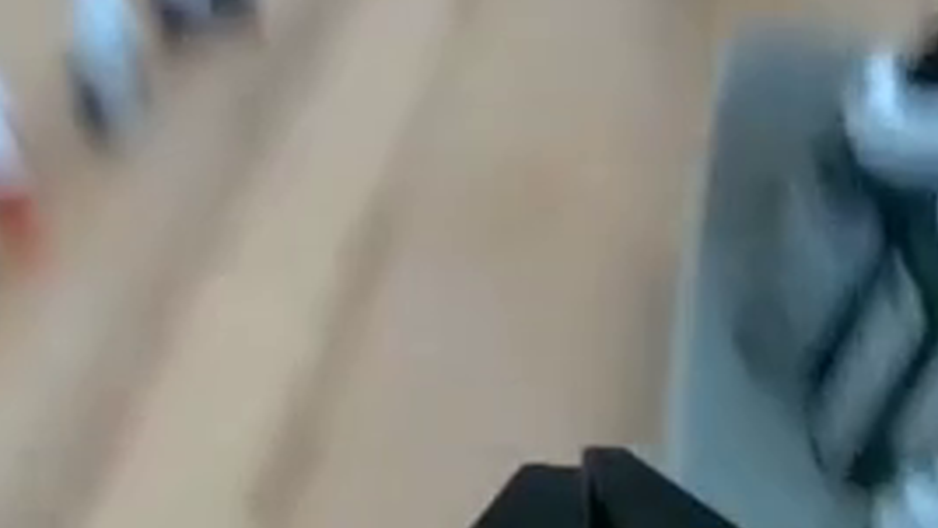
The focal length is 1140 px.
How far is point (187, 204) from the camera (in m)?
0.36
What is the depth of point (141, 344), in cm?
31.6
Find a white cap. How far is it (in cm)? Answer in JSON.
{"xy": [911, 127], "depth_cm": 27.5}
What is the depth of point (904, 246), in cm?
28.0
